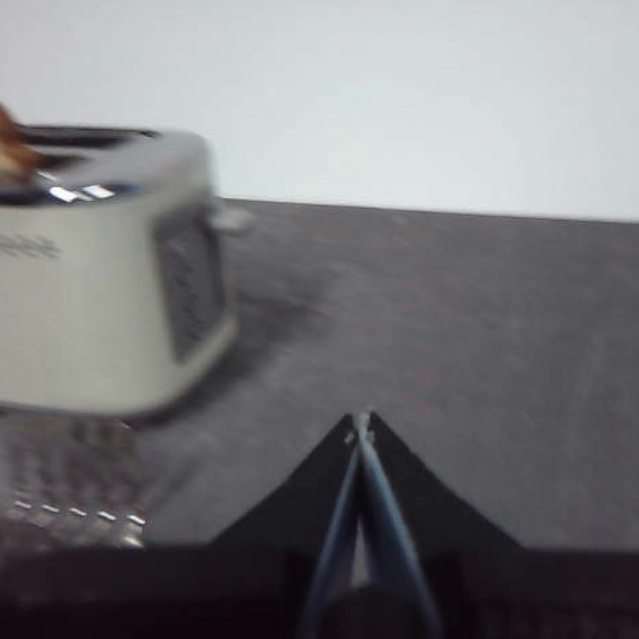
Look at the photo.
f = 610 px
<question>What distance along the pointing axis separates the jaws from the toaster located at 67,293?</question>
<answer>around 242 millimeters</answer>
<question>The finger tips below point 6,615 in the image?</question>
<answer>no</answer>
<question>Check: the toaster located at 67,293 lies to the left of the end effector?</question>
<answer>yes</answer>
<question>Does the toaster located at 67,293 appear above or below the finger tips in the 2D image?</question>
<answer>above</answer>
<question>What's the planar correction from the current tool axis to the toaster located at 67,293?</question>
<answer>left by 176 millimeters, down by 51 millimeters</answer>
